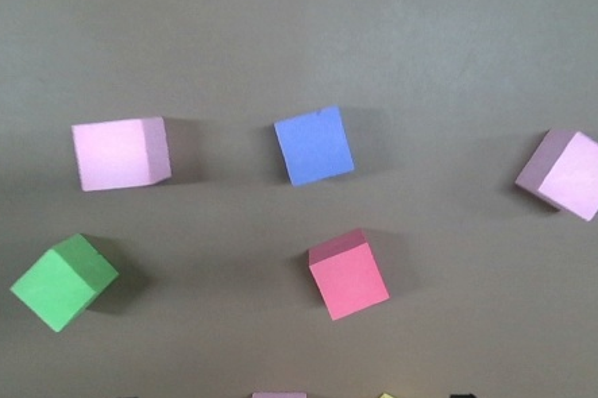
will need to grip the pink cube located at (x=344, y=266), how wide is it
My estimate is 5.8 centimetres.
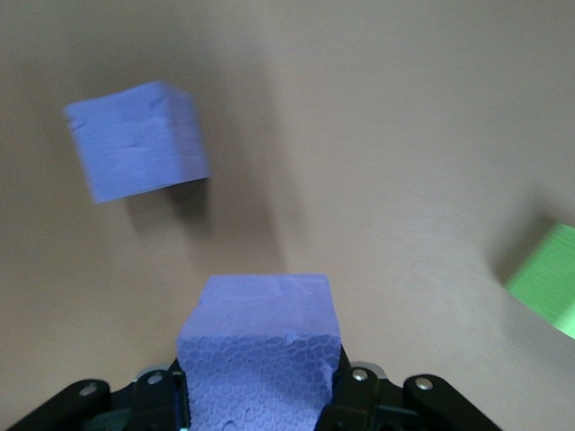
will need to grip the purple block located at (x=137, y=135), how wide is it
My estimate is 8.0 centimetres.
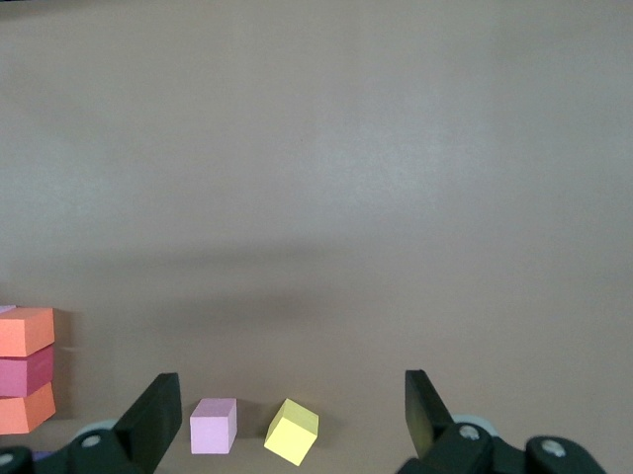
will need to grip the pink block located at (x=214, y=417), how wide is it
My estimate is 7.2 centimetres.
